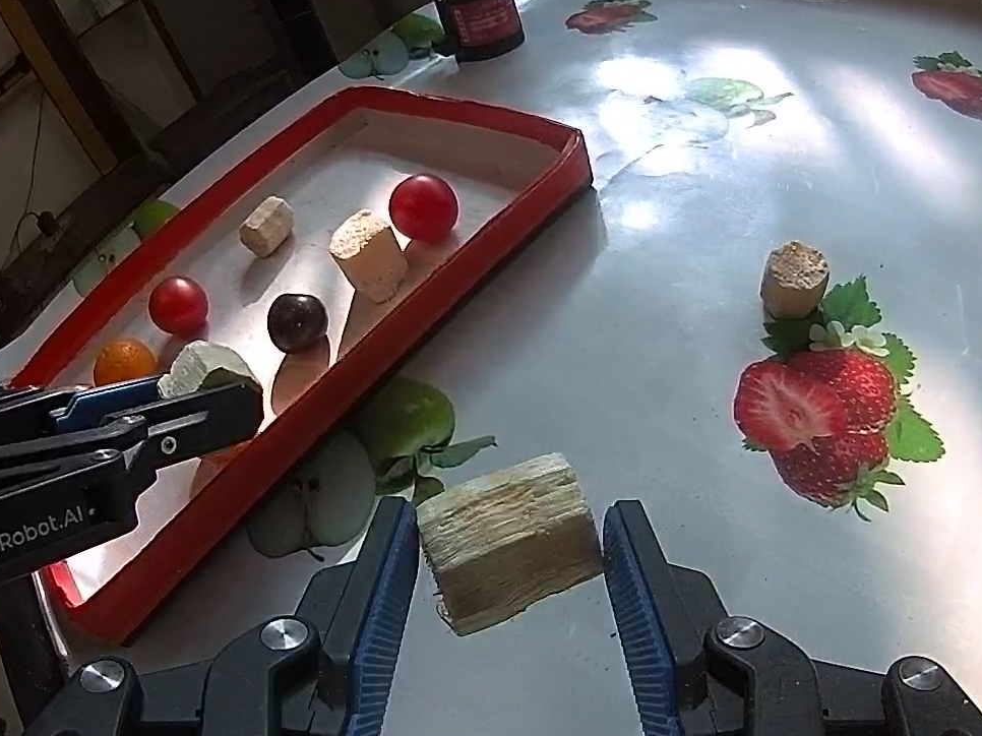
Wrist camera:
> Not the length, the width: how wide is the similar pale chunk?
Options: 7 centimetres | 3 centimetres | 5 centimetres
3 centimetres
> Do you think the tablecloth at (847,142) or the similar pale chunk is closer to the camera?
Options: the similar pale chunk | the tablecloth
the similar pale chunk
> Depth estimate for the tray, please.
Options: 32 centimetres | 16 centimetres | 62 centimetres | 8 centimetres
32 centimetres
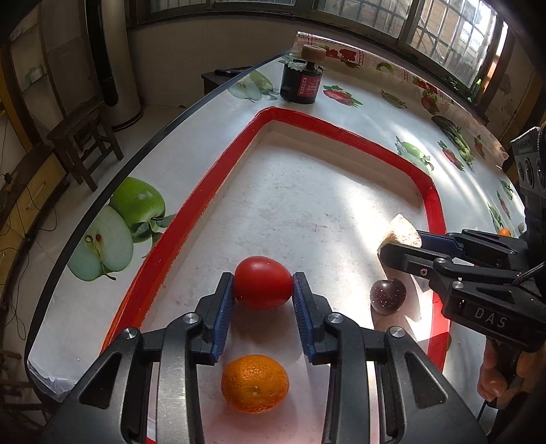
> Not the length, the width: how wide is the red tomato?
Options: 6 centimetres | 3 centimetres
3 centimetres
> Do you think the orange or the red tomato is closer to the camera?
Options: the orange | the red tomato
the orange
> Depth estimate for the red-rimmed tray, please.
Options: 70 centimetres | 23 centimetres | 40 centimetres | 13 centimetres
13 centimetres
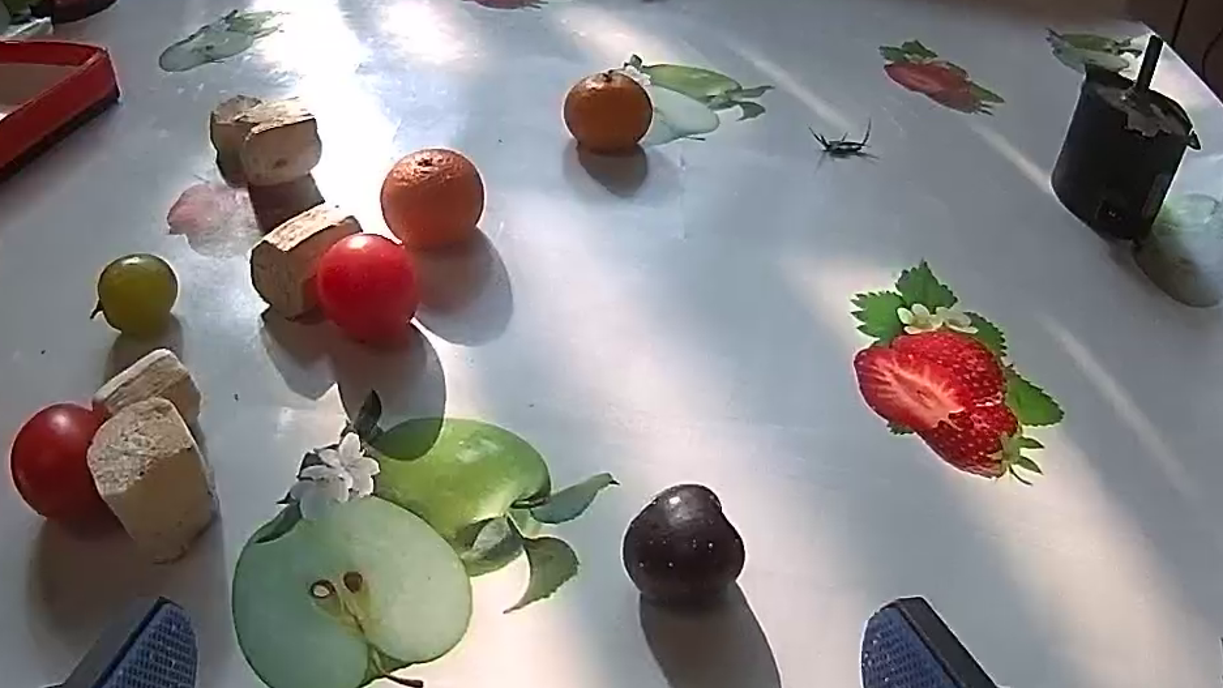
> Do you think the plum or the black cup-shaped holder is closer to the camera?
Options: the black cup-shaped holder | the plum
the plum
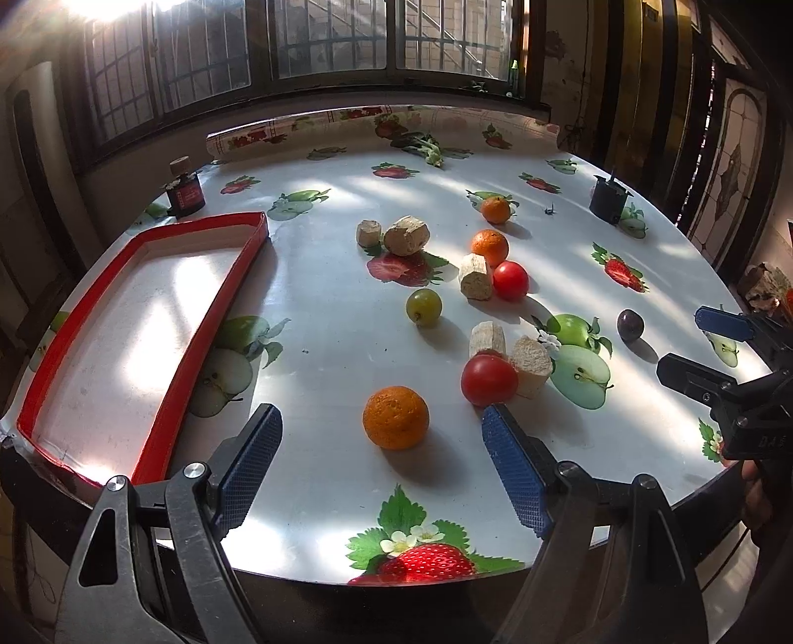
> Do you think the red round tomato or the shallow red-rimmed tray is closer to the camera?
Options: the shallow red-rimmed tray | the red round tomato
the red round tomato
